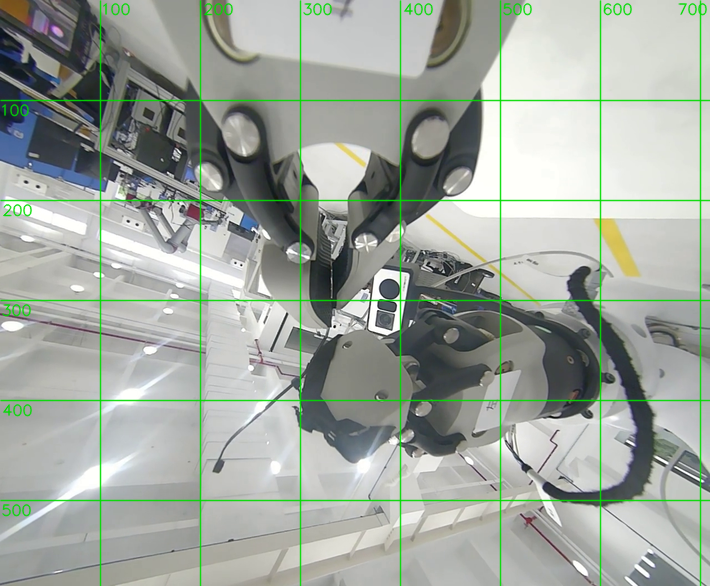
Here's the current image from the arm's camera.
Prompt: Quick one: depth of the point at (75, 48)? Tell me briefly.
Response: Around 1.87 meters.

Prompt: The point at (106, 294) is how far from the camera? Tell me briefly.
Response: Its depth is about 5.43 meters.

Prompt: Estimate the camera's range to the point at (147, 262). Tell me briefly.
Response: It's roughly 5.82 meters from the lens.

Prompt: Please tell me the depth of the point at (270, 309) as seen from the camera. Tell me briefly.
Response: It's about 6.77 meters away.

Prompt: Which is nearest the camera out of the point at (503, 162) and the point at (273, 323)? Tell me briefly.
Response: The point at (503, 162) is closest.

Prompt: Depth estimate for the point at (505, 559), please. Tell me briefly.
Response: 4.80 meters or so.

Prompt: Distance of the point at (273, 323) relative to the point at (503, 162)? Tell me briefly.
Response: The distance is about 6.66 meters.

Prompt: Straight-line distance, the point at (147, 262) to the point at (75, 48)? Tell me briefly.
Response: I'd say 4.70 meters.

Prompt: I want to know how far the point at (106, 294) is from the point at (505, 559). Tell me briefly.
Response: Somewhere around 9.83 meters.

